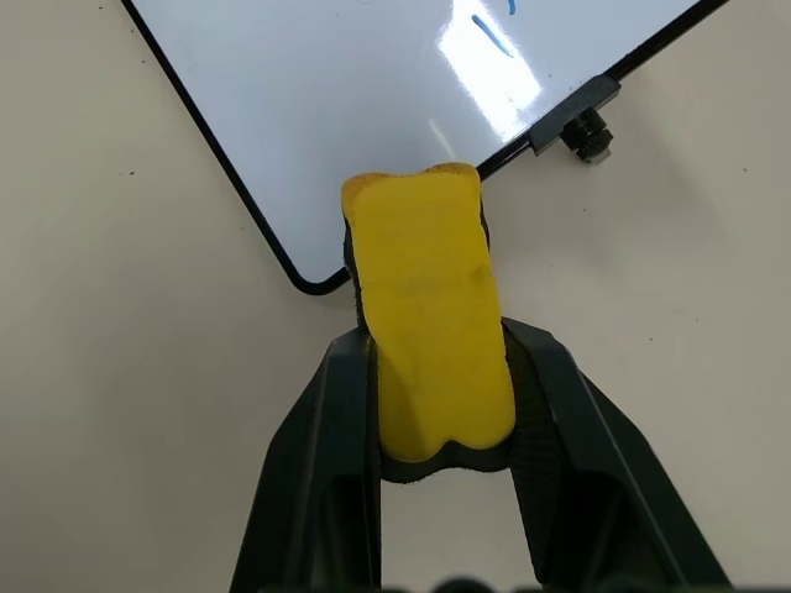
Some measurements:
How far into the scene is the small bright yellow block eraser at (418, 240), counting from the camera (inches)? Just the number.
3.7
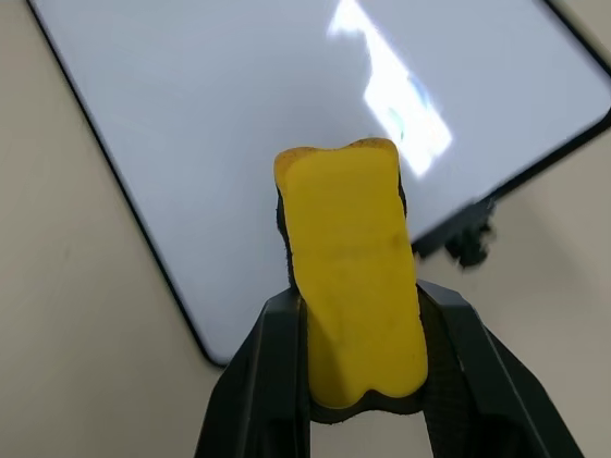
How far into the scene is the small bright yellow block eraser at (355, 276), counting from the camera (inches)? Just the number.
3.4
